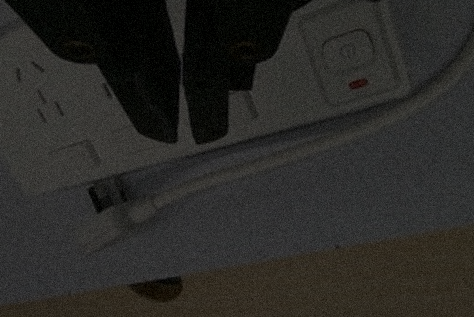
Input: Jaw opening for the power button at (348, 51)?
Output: About 2 centimeters
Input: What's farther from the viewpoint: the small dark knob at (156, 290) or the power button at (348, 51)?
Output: The small dark knob
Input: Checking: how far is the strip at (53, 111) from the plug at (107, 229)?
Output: About 7 centimeters
